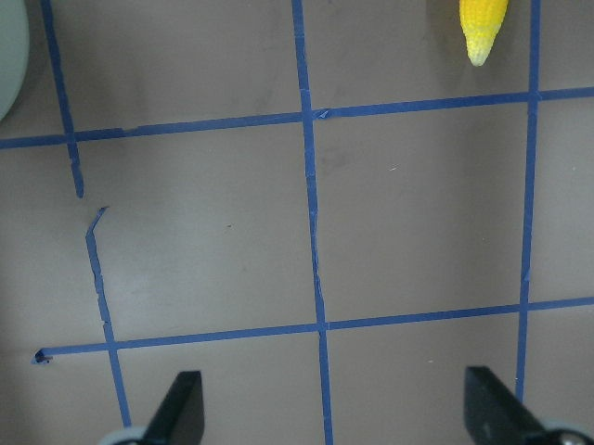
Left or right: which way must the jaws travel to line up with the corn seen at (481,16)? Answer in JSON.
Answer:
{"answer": "right"}
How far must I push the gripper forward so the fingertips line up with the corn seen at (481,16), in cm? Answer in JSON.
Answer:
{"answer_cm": 26}
